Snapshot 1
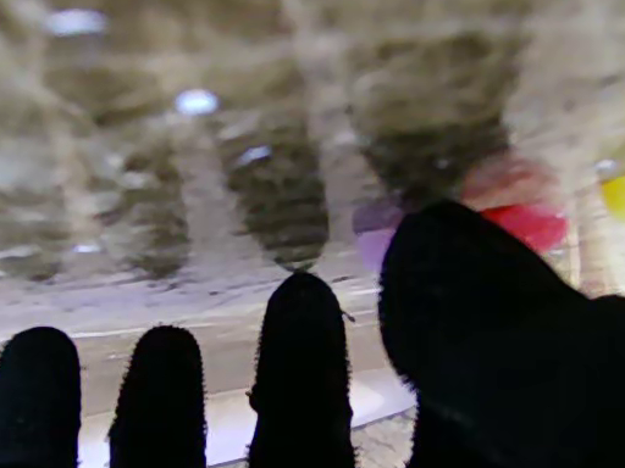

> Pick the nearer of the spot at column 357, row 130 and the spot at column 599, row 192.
spot at column 357, row 130
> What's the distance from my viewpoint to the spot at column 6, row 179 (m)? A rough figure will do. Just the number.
0.06
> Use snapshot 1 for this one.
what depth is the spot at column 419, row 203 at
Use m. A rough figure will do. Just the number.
0.10
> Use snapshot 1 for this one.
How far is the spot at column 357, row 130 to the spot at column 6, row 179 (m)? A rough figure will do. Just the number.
0.03
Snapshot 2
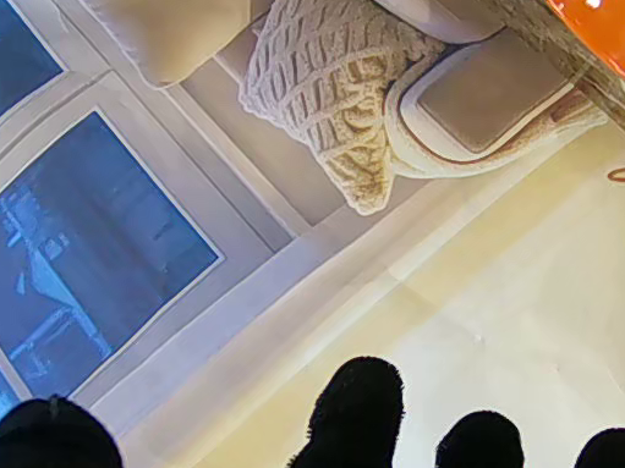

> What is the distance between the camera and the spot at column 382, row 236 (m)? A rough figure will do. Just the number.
0.55
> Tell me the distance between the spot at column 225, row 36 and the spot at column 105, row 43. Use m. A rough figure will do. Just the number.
0.12
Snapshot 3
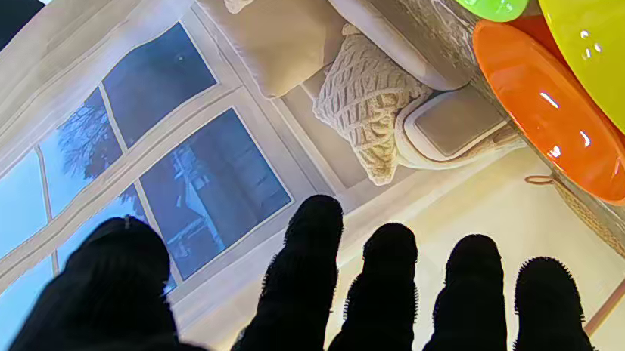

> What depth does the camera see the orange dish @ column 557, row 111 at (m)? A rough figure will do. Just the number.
0.28
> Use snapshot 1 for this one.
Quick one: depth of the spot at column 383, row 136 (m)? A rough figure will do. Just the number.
0.07
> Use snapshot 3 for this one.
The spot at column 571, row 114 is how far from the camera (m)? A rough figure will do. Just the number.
0.28
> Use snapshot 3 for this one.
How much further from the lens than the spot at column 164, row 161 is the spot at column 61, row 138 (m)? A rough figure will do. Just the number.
0.13
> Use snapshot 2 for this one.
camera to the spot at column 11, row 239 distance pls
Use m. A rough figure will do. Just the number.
0.67
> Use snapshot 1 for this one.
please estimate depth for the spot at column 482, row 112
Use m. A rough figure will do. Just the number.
0.07
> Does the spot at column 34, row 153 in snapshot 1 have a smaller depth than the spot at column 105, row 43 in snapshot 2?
Yep.
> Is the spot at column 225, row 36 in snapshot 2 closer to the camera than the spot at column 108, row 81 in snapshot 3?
Yep.
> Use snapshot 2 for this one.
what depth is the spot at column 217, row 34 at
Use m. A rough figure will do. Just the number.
0.69
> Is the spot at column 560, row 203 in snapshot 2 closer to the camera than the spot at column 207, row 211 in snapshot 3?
Yep.
